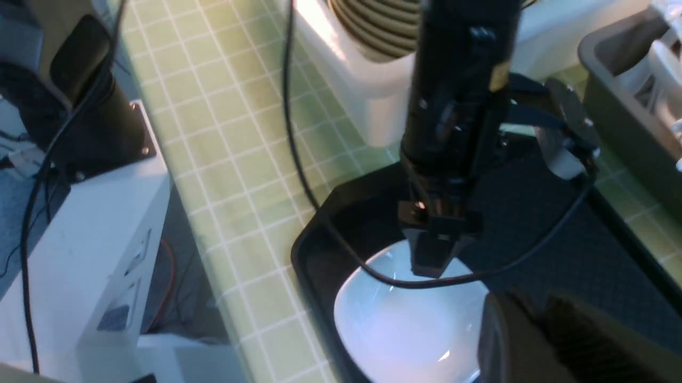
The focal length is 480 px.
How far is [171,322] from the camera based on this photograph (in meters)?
1.116

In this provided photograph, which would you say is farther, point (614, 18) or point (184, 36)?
point (184, 36)

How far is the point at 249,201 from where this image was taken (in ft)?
1.613

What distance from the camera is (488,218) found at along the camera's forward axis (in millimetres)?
477

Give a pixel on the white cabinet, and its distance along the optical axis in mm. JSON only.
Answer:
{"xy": [80, 256], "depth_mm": 509}

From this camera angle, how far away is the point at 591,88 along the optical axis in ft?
1.556

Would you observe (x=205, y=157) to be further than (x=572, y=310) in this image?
Yes

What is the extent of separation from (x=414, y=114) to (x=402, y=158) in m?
0.039

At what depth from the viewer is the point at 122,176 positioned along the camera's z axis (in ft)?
1.703

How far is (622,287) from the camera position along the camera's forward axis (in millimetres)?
442

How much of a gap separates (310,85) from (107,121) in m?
0.218

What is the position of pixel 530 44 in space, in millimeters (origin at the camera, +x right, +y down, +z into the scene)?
(172, -149, 464)

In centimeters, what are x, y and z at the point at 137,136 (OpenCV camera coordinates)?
(-22.8, -6.8, 52.0)

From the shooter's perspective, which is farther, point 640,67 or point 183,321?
point 183,321

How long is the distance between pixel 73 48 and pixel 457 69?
331mm

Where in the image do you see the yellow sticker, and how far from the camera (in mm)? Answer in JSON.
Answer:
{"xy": [499, 76], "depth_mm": 277}

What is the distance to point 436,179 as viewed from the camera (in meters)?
0.313

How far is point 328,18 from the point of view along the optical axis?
0.412 metres

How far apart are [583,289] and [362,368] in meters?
0.215
